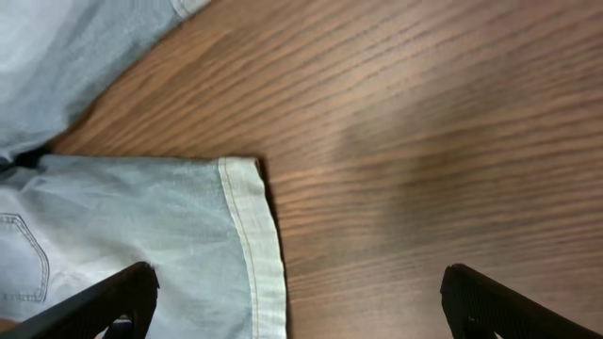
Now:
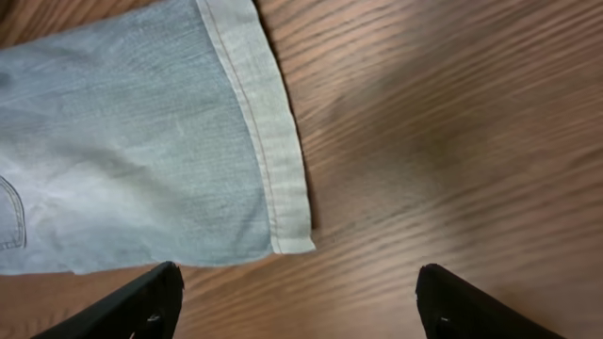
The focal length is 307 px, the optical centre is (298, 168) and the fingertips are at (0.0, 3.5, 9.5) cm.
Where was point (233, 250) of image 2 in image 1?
out of view
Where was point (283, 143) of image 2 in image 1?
[272, 280]
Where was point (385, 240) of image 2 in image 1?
out of view
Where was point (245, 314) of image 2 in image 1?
out of view
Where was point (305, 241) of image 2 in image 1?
out of view
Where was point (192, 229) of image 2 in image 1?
[189, 328]
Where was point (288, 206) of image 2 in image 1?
[269, 331]
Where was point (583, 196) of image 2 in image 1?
out of view
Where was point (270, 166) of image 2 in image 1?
[259, 295]
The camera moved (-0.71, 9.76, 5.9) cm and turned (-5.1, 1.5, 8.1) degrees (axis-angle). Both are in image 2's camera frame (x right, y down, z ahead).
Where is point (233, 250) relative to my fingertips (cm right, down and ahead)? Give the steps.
In image 1: out of view, so can't triangulate
Depth by eye ≈ 26.1 cm
Right of the camera = (x − centre x) × depth ÷ focal length = (233 − 298) × 26.1 ÷ 307 = -5.5 cm
Down from the camera = (y − centre y) × depth ÷ focal length = (250 − 168) × 26.1 ÷ 307 = 7.0 cm
From the fingertips = (right, down, depth) − fingertips = (-5.5, 7.0, 26.1) − (0.0, 3.5, 9.5) = (-5.5, 3.5, 16.6) cm
Between the fingers? no
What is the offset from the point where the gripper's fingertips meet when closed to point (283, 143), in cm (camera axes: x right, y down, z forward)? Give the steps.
In image 1: (272, 280)
Lens distortion: small
With the camera's turn undone = (272, 280) rotated by (5.1, -1.5, -8.1) degrees = (278, 253)
Parallax in y = 253 − 143 = 110 px
Pixels from centre = 253 − 168 = 85 px
Depth = (focal length × move down − pixels from centre × move ahead) ÷ parallax = (307 × 9.76 − 85 × 5.9) ÷ 110 = (2996.32 − 501.5) ÷ 110 = 2494.82 ÷ 110 = 22.7 cm
Right of the camera = (x − centre x) × depth ÷ focal length = (283 − 298) × 22.7 ÷ 307 = -1.1 cm
Down from the camera = (y − centre y) × depth ÷ focal length = (143 − 168) × 22.7 ÷ 307 = -1.8 cm
From the fingertips = (right, down, depth) − fingertips = (-1.1, -1.8, 22.7) − (0.0, 3.5, 9.5) = (-1.1, -5.3, 13.2) cm
Between the fingers? no
